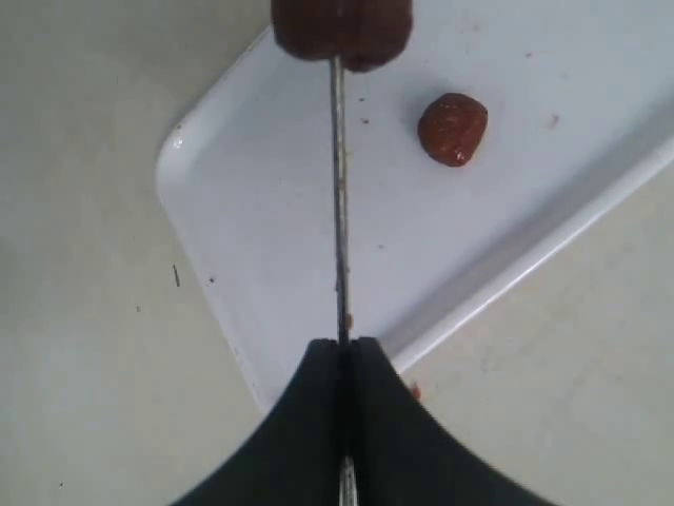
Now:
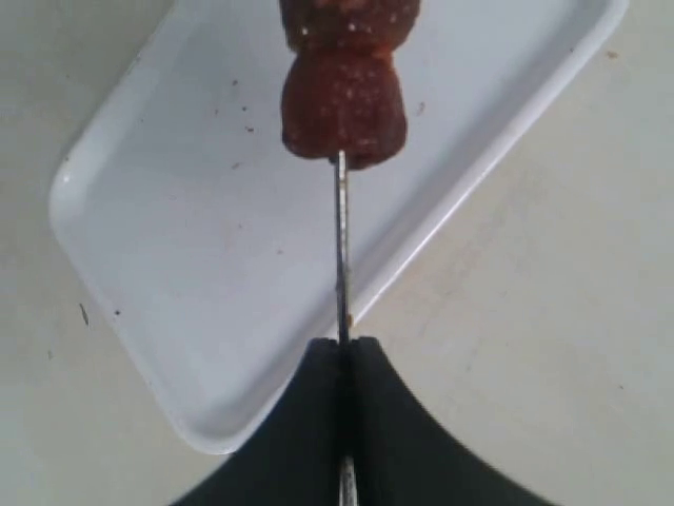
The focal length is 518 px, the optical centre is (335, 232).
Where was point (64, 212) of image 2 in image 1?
[171, 176]
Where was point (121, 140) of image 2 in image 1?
[233, 115]
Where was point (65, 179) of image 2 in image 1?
[175, 145]
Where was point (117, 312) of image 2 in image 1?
[211, 280]
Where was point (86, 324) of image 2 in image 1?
[178, 285]
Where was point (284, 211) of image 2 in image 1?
[389, 206]
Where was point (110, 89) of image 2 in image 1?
[227, 64]
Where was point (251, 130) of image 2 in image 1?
[365, 121]
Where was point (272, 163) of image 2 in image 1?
[382, 157]
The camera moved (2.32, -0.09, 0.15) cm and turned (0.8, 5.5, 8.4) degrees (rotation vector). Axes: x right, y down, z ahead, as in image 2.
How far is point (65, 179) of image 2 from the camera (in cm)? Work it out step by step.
Match in image 1: (175, 145)
Lens distortion: small
Corrected for the turn = (175, 145) rotated by (-0.8, -5.5, -8.4) degrees = (108, 178)
Parallax in x = 108 - 65 = 43 px
Pixels from centre = 108 - 335 = -227 px
Depth = (focal length × move right - pixels from centre × move ahead) / parallax = (518 × 2.32 - (-227) × 0.15) / 43 = (1201.76 - (-34.05)) / 43 = 1235.81 / 43 = 28.7 cm
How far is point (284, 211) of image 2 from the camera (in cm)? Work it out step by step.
Match in image 1: (389, 206)
Lens distortion: small
Corrected for the turn = (389, 206) rotated by (-0.8, -5.5, -8.4) degrees = (335, 209)
Parallax in x = 335 - 284 = 51 px
Pixels from centre = 335 - 335 = 0 px
Depth = (focal length × move right - pixels from centre × move ahead) / parallax = (518 × 2.32 - 0 × 0.15) / 51 = (1201.76 - 0) / 51 = 1201.76 / 51 = 23.6 cm
